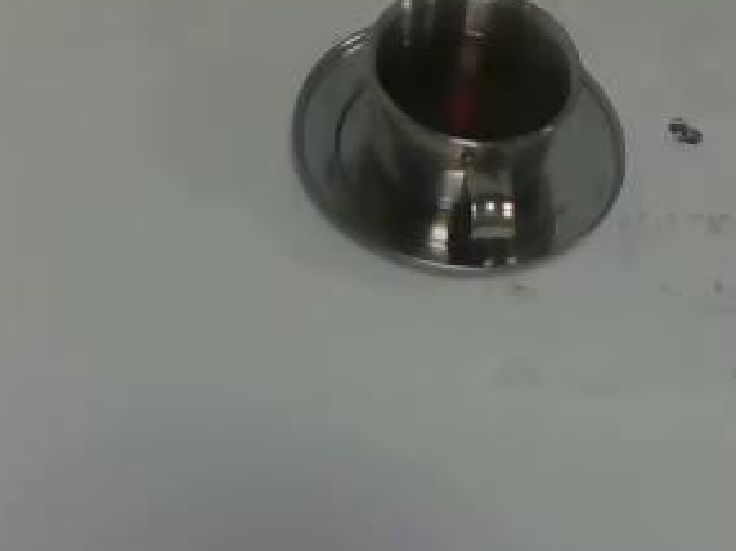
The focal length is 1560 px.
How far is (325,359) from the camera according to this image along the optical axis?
408mm

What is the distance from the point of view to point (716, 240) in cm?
44.1

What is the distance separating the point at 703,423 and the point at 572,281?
0.05 m

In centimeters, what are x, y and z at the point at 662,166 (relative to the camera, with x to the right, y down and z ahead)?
(8.6, -3.2, 45.7)

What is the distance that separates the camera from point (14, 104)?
17.79 inches

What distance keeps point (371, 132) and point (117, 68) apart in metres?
0.08

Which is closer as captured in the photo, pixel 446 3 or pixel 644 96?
pixel 446 3

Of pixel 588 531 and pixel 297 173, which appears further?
pixel 297 173

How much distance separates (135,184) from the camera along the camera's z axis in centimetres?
43.8

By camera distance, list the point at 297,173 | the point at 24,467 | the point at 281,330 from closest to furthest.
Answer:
the point at 24,467 → the point at 281,330 → the point at 297,173

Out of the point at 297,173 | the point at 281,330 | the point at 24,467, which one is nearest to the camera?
the point at 24,467

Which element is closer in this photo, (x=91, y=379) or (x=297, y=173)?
(x=91, y=379)

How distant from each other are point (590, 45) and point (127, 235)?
0.513 ft

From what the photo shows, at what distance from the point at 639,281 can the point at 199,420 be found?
5.05 inches

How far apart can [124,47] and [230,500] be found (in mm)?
154

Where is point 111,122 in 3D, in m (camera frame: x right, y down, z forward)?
(-0.073, -0.043, 0.451)

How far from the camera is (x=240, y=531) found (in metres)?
0.38

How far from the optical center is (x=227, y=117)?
0.46 meters

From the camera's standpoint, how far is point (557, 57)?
42.2cm

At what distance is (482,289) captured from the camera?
426mm

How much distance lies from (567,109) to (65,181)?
0.14 metres

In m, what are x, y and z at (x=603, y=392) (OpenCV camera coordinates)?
(0.062, 0.031, 0.409)

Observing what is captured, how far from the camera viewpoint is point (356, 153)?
436 millimetres
